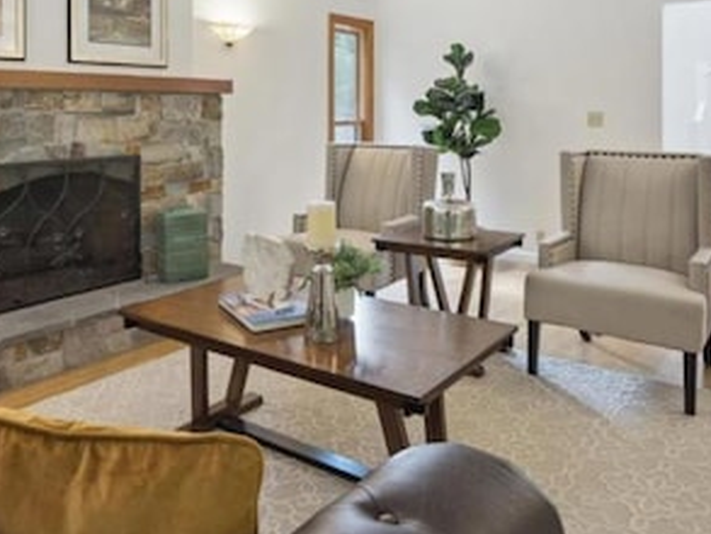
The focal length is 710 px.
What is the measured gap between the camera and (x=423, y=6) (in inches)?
230

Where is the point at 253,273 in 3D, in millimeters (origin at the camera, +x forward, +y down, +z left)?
(2575, 12, 370)

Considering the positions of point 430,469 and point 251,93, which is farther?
point 251,93

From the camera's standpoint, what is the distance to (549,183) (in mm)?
5489

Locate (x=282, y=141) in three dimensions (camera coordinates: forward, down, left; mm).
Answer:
(5355, -971, 563)

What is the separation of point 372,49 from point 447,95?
104 cm

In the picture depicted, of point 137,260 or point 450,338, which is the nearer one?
point 450,338

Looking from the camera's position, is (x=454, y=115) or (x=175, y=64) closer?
(x=175, y=64)

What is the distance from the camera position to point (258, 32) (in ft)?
16.4

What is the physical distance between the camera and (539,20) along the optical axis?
17.5 feet

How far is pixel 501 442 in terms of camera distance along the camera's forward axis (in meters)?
2.73

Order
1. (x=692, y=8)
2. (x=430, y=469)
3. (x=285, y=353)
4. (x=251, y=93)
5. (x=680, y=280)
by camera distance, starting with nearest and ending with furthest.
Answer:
(x=430, y=469)
(x=285, y=353)
(x=680, y=280)
(x=251, y=93)
(x=692, y=8)

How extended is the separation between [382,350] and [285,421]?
86cm

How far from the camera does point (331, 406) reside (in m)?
3.01

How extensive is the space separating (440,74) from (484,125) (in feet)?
2.41

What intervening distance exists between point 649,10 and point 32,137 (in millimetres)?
4112

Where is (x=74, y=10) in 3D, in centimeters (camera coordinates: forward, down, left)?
(370, -141, 155)

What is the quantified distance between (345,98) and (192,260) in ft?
8.30

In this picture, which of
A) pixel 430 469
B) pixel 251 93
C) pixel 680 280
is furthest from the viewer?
pixel 251 93

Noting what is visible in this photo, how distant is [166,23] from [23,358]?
216 centimetres

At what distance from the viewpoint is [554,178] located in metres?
5.46

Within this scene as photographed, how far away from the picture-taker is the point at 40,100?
3511mm

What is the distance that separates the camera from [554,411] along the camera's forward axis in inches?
118
